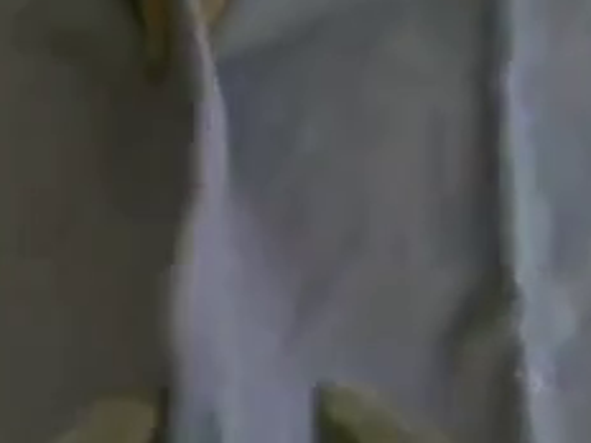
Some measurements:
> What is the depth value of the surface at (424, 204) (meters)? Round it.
0.21 m from the camera.
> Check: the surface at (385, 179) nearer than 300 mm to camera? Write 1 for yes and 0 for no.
1
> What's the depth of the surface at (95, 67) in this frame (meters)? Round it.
Its depth is about 0.21 m.
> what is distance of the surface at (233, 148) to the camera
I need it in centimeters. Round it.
The depth is 21 cm.
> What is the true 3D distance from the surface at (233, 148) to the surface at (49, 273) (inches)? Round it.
Somewhere around 2 in.
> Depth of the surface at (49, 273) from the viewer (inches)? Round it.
Roughly 7 in.
